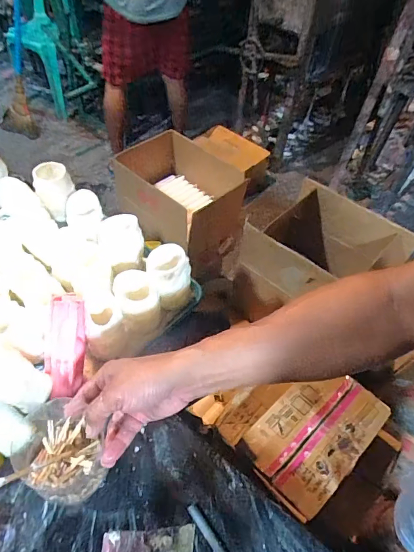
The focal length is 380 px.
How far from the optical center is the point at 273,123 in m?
2.202

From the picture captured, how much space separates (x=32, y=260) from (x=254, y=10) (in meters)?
1.799

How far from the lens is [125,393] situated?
0.371m

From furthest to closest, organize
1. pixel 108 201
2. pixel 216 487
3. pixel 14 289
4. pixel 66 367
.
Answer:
1. pixel 108 201
2. pixel 14 289
3. pixel 66 367
4. pixel 216 487

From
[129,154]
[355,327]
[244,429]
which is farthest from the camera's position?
[129,154]

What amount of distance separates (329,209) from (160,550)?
3.530 ft

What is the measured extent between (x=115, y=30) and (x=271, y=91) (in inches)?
30.60

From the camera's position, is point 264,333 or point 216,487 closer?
point 264,333

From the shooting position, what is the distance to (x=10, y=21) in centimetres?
211.6

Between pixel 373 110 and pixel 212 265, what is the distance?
78.8 centimetres

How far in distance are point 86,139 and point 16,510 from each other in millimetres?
2031

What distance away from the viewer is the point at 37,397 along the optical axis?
0.511m

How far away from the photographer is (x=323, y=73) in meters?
2.048

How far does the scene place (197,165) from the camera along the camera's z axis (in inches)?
55.08

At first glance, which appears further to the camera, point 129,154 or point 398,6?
point 398,6

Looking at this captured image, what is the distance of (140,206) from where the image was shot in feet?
3.964

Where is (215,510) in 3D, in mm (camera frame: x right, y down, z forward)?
(10, 286, 446)

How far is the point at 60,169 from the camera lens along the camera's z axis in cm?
72.9

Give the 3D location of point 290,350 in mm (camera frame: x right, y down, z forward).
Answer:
(86, 78, 396)

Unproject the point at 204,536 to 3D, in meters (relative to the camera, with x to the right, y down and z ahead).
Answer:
(-0.003, 0.306, 0.426)

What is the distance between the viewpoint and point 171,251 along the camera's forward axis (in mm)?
635

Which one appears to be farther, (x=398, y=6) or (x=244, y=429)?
(x=398, y=6)

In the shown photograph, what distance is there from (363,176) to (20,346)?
1.353 meters
